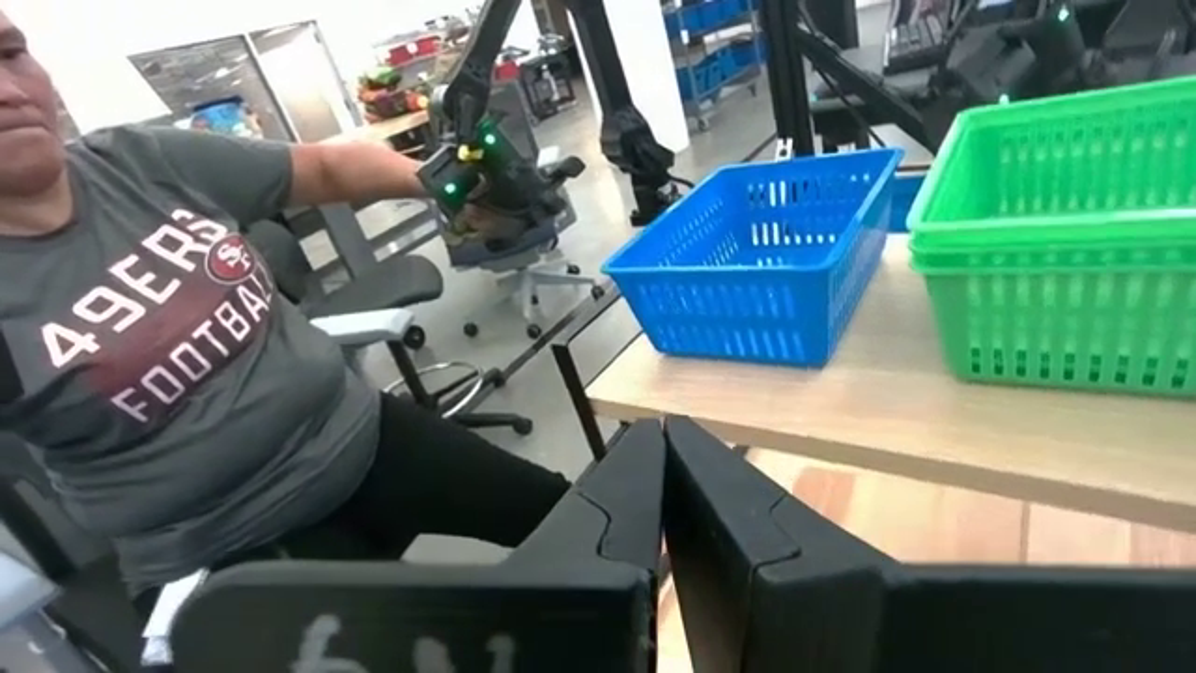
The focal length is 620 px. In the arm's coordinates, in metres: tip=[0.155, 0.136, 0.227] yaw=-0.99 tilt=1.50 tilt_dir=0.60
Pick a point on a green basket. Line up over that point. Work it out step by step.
Green basket: pixel (1066, 169)
Where the gripper would land: below the picture
Offset right in the picture ≈ 0.224 m
Offset up in the picture ≈ 0.236 m
Picture right, in the arm's axes = (cos(yaw), sin(yaw)) = (cos(-0.99), sin(-0.99)) = (0.549, -0.836)
Picture up, in the arm's axes = (-sin(yaw), cos(yaw)) = (0.836, 0.549)
Move = offset right * picture right + offset up * picture up = 0.224 * (0.549, -0.836) + 0.236 * (0.836, 0.549) = (0.320, -0.058) m
Goal = tip + move = (0.155, 0.136) + (0.320, -0.058) = (0.475, 0.078) m
Length of the move = sqrt(0.320^2 + (-0.058)^2) = 0.325 m
Lined up to begin with (within 0.02 m)? 0.325 >= 0.02, so no
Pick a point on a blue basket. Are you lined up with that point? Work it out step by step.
Blue basket: pixel (795, 236)
Where the gripper would land: below the picture
Offset right in the picture ≈ 0.096 m
Offset up in the picture ≈ 0.299 m
Picture right, in the arm's axes = (cos(yaw), sin(yaw)) = (cos(-0.99), sin(-0.99)) = (0.549, -0.836)
Picture up, in the arm's axes = (-sin(yaw), cos(yaw)) = (0.836, 0.549)
Move = offset right * picture right + offset up * picture up = 0.096 * (0.549, -0.836) + 0.299 * (0.836, 0.549) = (0.303, 0.084) m
Goal = tip + move = (0.155, 0.136) + (0.303, 0.084) = (0.458, 0.220) m
Length of the move = sqrt(0.303^2 + 0.084^2) = 0.314 m
Lined up (within 0.02 m)? 0.314 >= 0.02, so no
